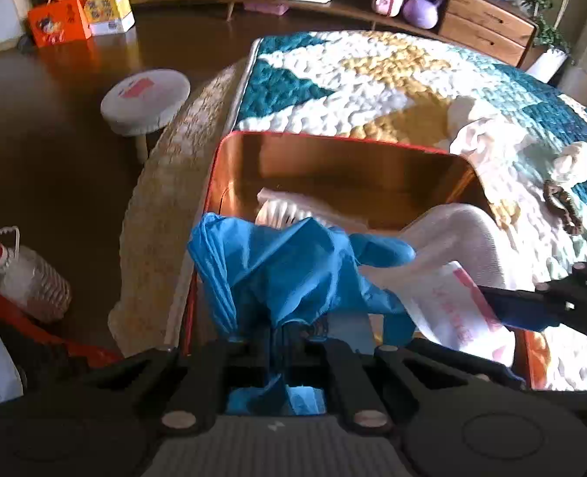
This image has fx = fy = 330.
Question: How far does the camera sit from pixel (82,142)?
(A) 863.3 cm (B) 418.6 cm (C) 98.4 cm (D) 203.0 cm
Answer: (C) 98.4 cm

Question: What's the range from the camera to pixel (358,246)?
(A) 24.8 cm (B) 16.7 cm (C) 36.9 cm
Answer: (B) 16.7 cm

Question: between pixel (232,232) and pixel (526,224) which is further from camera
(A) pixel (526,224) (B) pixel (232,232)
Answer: (A) pixel (526,224)

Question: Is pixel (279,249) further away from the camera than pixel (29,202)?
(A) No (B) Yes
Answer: (A) No

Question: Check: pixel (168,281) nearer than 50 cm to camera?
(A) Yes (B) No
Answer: (A) Yes

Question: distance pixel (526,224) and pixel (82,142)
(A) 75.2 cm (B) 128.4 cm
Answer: (B) 128.4 cm

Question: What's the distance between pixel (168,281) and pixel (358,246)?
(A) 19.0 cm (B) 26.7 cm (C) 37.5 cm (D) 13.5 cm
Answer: (D) 13.5 cm

